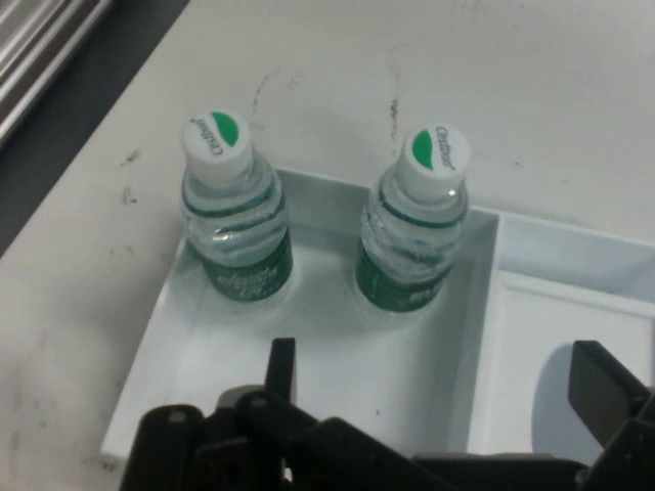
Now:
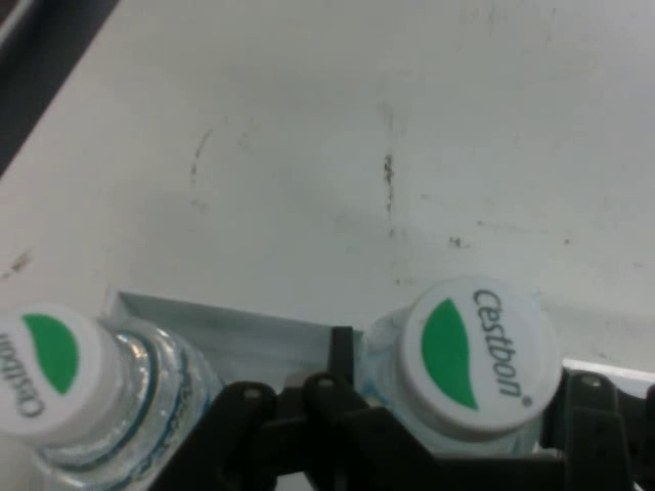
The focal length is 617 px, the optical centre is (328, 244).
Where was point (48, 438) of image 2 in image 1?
[222, 168]
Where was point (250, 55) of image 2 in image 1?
[298, 25]
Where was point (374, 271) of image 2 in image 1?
[379, 177]
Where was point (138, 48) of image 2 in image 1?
[217, 15]
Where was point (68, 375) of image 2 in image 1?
[234, 139]
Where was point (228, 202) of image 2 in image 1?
[279, 125]
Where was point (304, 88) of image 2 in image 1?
[336, 50]
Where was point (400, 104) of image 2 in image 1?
[405, 65]
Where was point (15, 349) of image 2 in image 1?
[207, 126]
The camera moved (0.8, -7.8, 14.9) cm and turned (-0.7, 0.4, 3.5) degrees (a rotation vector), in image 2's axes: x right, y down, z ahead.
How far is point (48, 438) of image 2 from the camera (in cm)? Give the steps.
Same point in image 1: (222, 168)
Lens distortion: small
Corrected for the turn = (222, 168) rotated by (0.7, -0.4, -3.5) degrees = (213, 167)
Parallax in y = 167 - 438 = -271 px
Pixels from centre = 167 - 244 = -77 px
Depth = (focal length * move down - pixels from centre * move ahead) / parallax = (617 * (-7.8) - (-77) * 14.9) / (-271) = (-4812.6 - (-1147.3)) / (-271) = -3665.3 / (-271) = 13.5 cm
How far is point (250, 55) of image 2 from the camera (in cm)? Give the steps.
Same point in image 1: (298, 25)
Lens distortion: small
Corrected for the turn = (298, 25) rotated by (0.7, -0.4, -3.5) degrees = (280, 19)
Parallax in y = 19 - 55 = -36 px
Pixels from centre = 19 - 244 = -225 px
Depth = (focal length * move down - pixels from centre * move ahead) / parallax = (617 * (-7.8) - (-225) * 14.9) / (-36) = (-4812.6 - (-3352.5)) / (-36) = -1460.1 / (-36) = 40.6 cm
